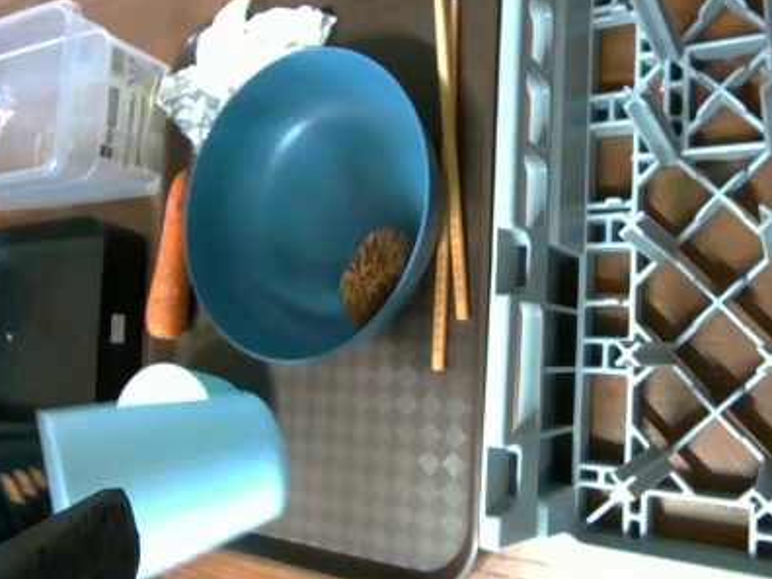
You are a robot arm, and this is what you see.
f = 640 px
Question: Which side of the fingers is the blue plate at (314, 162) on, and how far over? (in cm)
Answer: 11.5 cm left.

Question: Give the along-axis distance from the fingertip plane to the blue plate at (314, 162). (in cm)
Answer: 38.1 cm.

